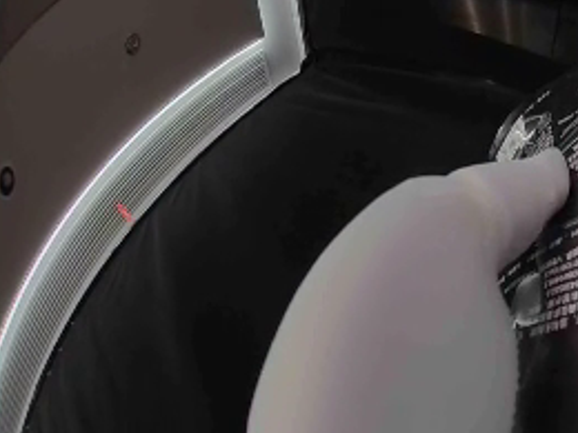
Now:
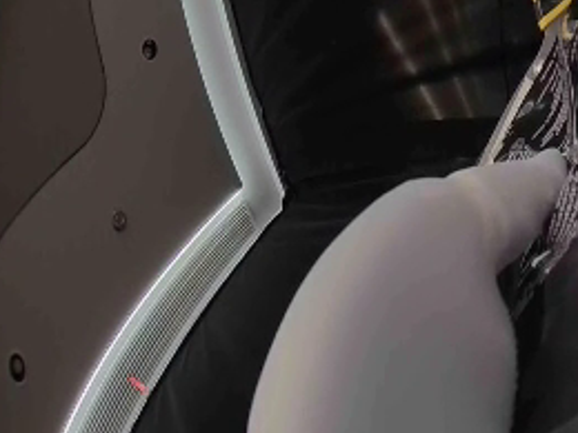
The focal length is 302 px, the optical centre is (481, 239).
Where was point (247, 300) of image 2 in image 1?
[246, 152]
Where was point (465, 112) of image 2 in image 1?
[505, 35]
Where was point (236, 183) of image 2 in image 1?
[258, 32]
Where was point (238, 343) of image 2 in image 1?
[229, 192]
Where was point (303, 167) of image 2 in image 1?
[329, 35]
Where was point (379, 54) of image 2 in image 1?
out of view
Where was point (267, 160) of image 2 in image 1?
[294, 18]
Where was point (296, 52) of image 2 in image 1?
out of view
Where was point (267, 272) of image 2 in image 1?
[272, 129]
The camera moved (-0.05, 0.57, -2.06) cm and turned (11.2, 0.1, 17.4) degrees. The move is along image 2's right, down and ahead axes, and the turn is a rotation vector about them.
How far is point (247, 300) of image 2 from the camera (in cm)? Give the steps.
Same point in image 1: (246, 152)
Lens distortion: too large to triangulate
Depth: about 93.4 cm
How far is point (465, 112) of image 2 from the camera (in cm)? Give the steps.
Same point in image 1: (505, 35)
Lens distortion: too large to triangulate
Depth: about 108.9 cm
